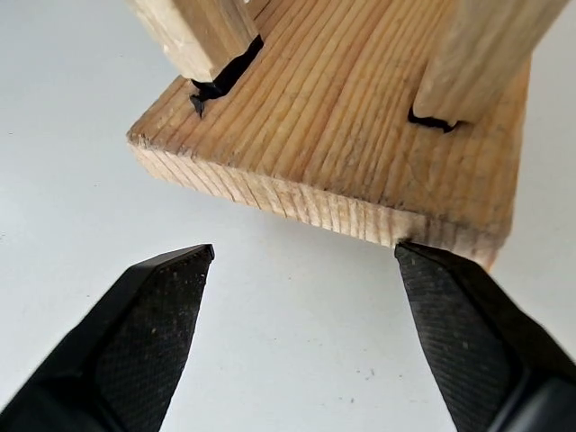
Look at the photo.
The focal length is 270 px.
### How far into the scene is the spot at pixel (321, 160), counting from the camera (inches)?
3.7 in

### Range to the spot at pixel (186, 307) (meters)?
0.082 m

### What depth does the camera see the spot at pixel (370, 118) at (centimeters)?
9.7 cm

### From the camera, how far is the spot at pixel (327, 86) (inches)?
4.3 in

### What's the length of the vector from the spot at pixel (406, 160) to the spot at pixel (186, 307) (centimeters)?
8.1 cm

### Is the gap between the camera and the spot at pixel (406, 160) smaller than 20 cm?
yes

